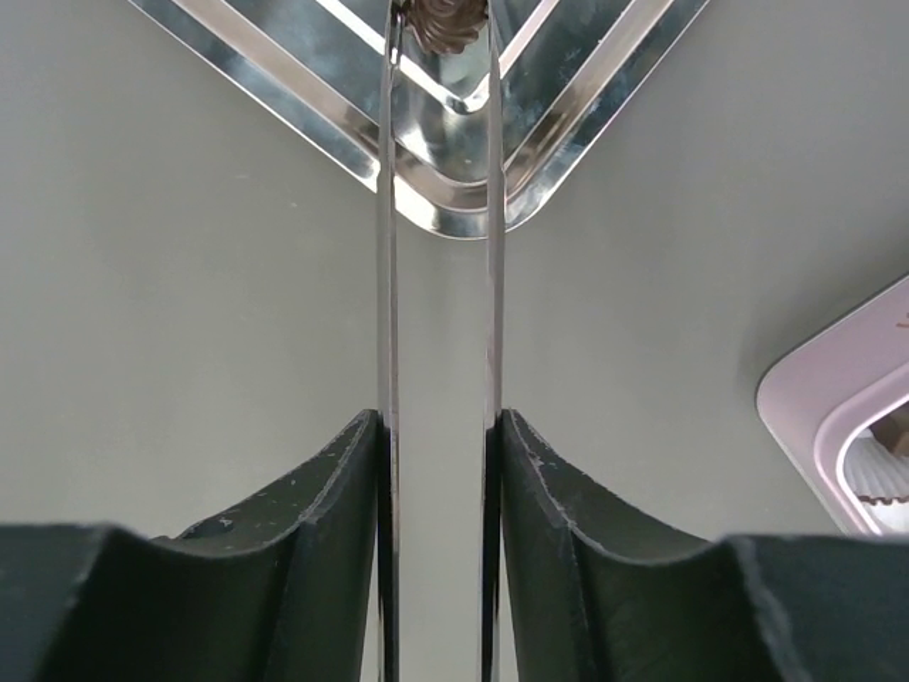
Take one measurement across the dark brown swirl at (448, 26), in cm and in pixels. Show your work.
Real size ≈ 2.6 cm
Edge pixels: (408, 26), (482, 26)
Size in the image = 482 - 408 = 74 px
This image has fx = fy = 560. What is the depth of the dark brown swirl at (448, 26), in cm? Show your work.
Distance = focal length · real size / size in the image = 560 · 2.6 / 74 = 19.7 cm
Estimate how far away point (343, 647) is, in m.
0.089
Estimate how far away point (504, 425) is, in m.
0.135
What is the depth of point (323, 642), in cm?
7.6
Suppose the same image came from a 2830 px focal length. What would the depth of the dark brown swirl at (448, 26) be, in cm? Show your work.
Distance = focal length · real size / size in the image = 2830 · 2.6 / 74 = 99.4 cm
